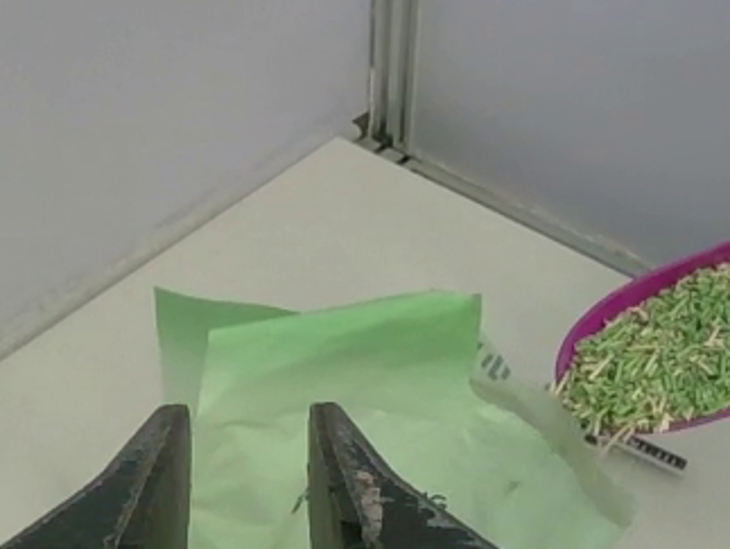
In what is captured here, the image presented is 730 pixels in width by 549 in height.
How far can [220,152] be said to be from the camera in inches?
30.64

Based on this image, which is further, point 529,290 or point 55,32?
point 529,290

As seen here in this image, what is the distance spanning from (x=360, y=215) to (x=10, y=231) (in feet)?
1.027

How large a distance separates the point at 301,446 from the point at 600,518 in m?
0.106

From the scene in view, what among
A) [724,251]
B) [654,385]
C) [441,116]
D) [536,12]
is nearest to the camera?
[654,385]

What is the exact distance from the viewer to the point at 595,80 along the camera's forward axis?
2.517 ft

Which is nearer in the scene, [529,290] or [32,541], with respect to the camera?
[32,541]

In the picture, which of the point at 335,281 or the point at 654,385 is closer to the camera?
the point at 654,385

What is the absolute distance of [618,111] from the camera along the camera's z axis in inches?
30.25

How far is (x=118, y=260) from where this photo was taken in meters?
0.733

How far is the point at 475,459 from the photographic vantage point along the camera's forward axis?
324mm

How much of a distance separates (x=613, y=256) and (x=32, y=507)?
0.534 meters

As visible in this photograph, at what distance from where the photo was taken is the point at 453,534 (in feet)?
0.300

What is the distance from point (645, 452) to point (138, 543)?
0.582 metres

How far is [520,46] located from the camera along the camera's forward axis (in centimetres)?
79.7

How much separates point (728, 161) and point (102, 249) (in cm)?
50.5

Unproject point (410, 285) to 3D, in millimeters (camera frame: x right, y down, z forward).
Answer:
(36, 10, 743)

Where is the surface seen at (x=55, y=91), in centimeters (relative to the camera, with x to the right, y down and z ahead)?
(-21.9, -13.0, 60.7)

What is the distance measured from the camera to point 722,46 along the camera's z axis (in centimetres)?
68.6

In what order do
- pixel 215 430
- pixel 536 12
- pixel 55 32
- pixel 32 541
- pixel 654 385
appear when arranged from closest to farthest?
pixel 32 541
pixel 215 430
pixel 654 385
pixel 55 32
pixel 536 12

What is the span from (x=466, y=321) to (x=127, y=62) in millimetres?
439

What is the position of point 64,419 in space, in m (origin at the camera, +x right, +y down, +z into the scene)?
(-0.223, 0.107, 0.629)

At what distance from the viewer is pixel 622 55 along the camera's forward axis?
0.740 meters
